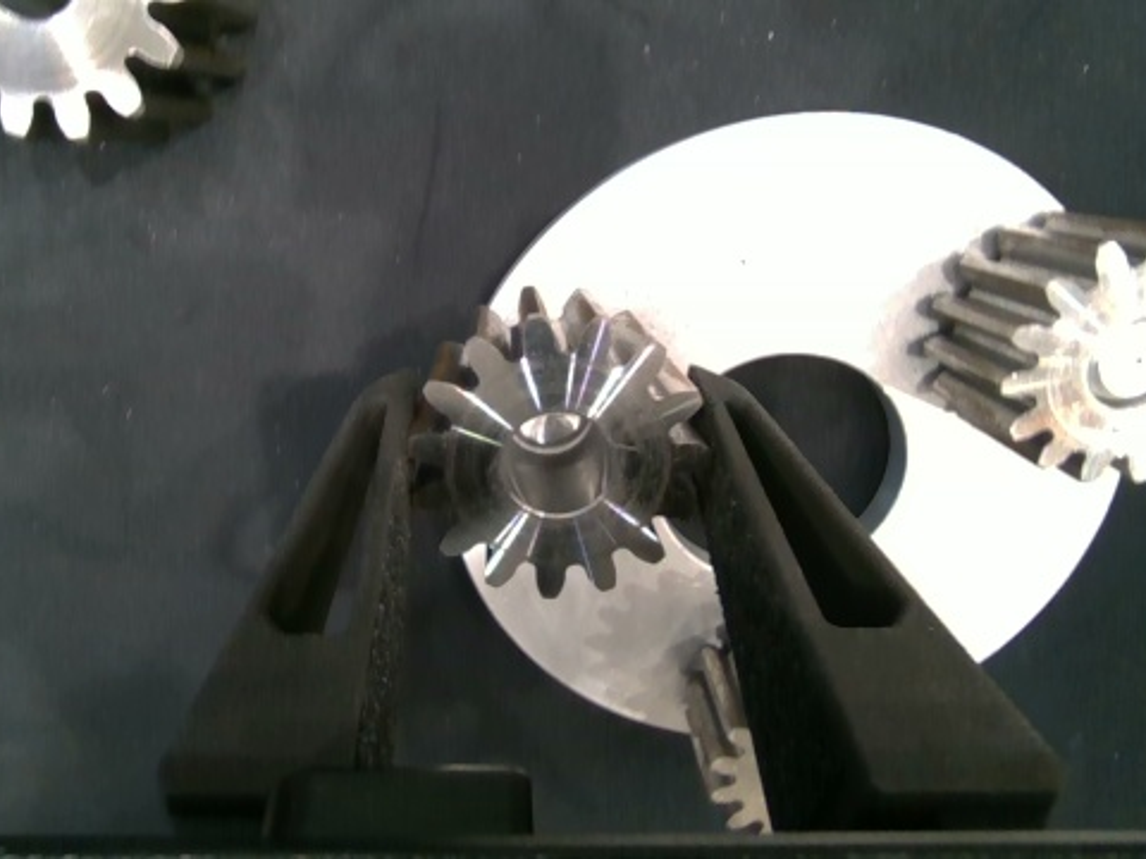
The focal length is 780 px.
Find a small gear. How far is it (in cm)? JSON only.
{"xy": [552, 449], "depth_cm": 10.5}
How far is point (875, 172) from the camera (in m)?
0.139
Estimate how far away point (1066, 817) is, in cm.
19.9
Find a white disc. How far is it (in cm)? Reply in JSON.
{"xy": [769, 237], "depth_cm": 14.0}
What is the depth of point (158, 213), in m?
0.155
